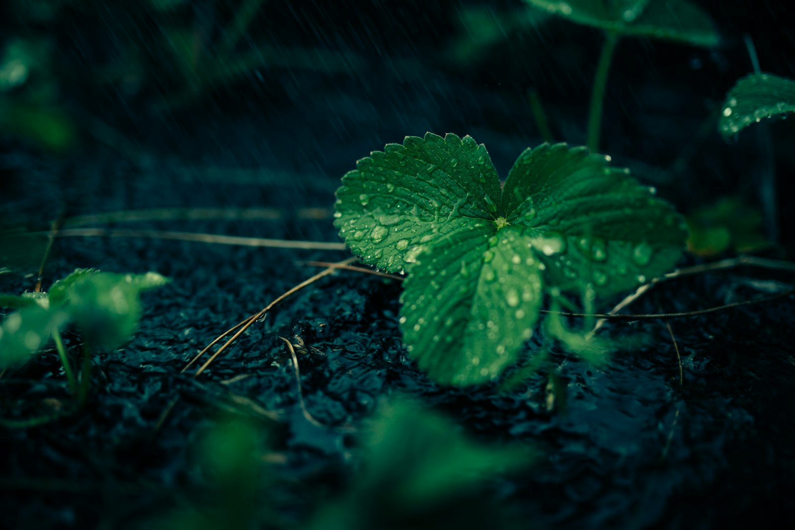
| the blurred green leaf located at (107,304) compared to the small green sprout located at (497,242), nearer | The blurred green leaf |
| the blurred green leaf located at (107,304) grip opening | 24 mm |
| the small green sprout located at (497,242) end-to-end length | 89 mm |
